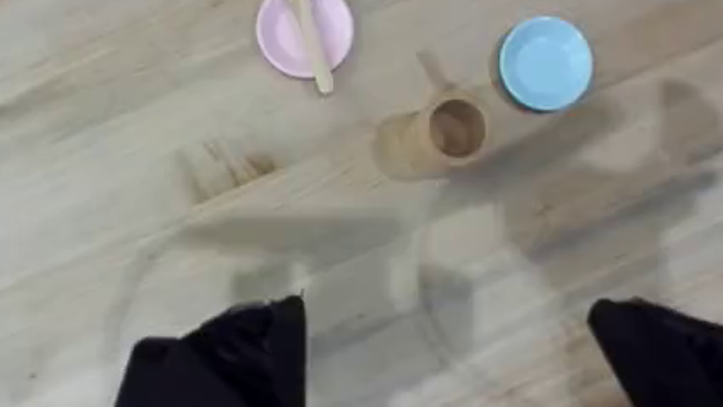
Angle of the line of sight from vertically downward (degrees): 11 degrees
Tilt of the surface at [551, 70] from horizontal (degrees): 5 degrees
